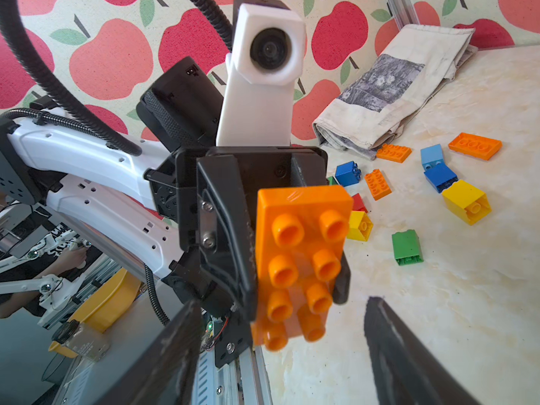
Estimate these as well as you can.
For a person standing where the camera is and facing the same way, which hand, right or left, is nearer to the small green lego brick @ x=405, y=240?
right
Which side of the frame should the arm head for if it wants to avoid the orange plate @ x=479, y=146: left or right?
left
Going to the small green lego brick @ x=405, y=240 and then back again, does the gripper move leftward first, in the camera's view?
no
